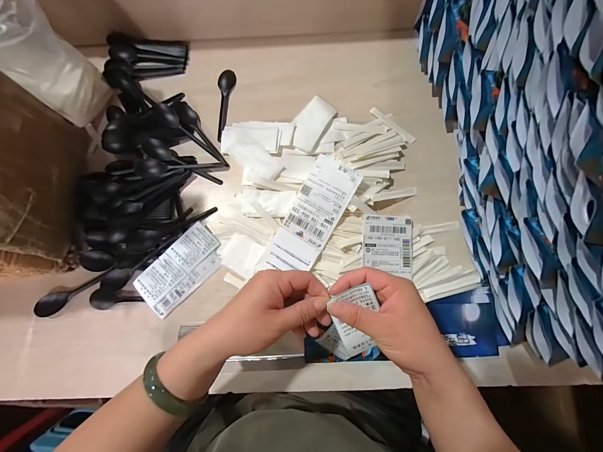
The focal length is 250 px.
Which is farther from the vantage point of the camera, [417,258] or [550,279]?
[417,258]

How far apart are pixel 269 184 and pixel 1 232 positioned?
337mm

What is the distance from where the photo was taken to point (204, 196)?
0.43m

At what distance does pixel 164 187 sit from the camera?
1.394ft

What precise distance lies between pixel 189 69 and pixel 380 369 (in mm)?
608

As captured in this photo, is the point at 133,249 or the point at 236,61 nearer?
the point at 133,249

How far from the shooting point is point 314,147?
42.8cm

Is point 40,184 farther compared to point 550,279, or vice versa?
point 40,184

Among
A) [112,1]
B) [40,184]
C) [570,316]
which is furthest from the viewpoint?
[112,1]

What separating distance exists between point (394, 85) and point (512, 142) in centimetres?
21.9

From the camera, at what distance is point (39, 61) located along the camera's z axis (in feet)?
1.18

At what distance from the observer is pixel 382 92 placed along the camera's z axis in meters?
0.44

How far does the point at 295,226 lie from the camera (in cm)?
40.0

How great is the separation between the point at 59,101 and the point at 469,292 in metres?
0.70

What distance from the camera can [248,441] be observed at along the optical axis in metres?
0.23

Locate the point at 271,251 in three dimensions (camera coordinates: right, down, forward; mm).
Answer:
(-46, 40, 396)

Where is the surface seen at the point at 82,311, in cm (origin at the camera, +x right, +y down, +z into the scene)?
(-35.2, 13.8, 40.7)

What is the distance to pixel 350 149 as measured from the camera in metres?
0.42

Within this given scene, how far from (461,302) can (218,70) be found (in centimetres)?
56.8

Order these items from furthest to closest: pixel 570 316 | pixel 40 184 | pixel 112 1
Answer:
pixel 112 1, pixel 40 184, pixel 570 316

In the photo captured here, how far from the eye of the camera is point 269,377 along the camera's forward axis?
0.38m

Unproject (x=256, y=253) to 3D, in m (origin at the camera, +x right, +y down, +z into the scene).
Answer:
(-0.071, 0.044, 0.399)

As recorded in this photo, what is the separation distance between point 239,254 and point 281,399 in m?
0.21
